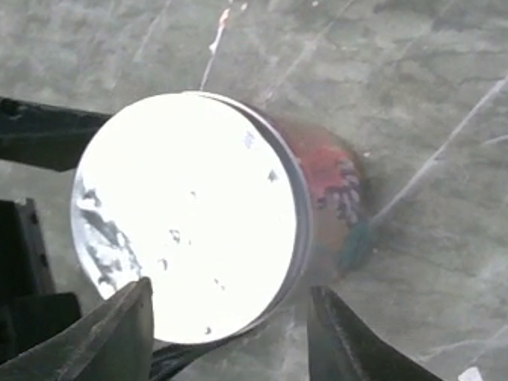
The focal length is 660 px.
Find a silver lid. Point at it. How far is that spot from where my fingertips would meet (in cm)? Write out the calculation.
Where the fingertips would meet: pixel (226, 295), depth ≈ 14.9 cm
Silver lid: pixel (185, 215), depth ≈ 21.9 cm
Forward = object depth - fingertip depth = 21.9 - 14.9 = 7.0 cm
Right of the fingertips ≈ -1.7 cm
Down from the fingertips ≈ -1.8 cm
Total distance = √(forward² + right² + down²) = √(7.0² + (-1.7)² + (-1.8)²) = 7.4 cm
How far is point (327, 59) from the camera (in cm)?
30.7
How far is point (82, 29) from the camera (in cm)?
36.1
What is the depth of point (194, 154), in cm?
21.5
